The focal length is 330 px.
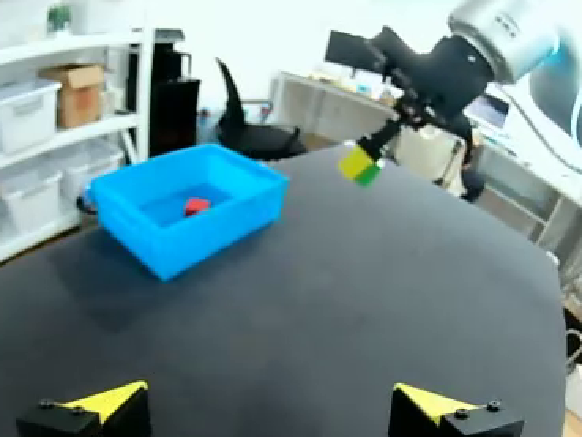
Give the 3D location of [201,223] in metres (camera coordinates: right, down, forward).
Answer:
(-0.101, 0.004, 0.366)

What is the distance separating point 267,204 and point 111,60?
1.689 meters

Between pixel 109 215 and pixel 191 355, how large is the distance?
0.219 m

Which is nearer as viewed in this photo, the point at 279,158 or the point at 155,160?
the point at 155,160

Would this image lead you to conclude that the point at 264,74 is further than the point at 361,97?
Yes

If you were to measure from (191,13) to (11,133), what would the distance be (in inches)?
59.51

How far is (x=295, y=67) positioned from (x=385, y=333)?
3037mm

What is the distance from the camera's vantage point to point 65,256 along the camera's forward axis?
0.350 metres

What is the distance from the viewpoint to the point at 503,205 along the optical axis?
257.6 centimetres

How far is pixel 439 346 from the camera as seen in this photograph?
357mm

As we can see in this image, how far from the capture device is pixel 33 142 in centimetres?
99.0

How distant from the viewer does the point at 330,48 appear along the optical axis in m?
3.075

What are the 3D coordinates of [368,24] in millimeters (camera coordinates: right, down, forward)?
(865, -2164, 3164)

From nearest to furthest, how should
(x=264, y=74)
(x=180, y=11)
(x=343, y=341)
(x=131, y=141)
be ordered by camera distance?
(x=343, y=341)
(x=131, y=141)
(x=180, y=11)
(x=264, y=74)

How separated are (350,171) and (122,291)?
0.271 m

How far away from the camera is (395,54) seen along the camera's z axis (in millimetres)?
279

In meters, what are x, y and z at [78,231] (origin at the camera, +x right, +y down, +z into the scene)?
(-1.033, 0.030, 1.388)

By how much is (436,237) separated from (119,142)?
1655 mm

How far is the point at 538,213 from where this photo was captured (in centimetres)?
227.5

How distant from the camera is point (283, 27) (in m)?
2.608

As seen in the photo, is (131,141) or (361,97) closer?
(131,141)

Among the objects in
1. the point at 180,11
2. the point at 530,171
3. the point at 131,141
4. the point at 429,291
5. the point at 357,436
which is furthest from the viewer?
the point at 530,171

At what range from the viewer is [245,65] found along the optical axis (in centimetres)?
248.0
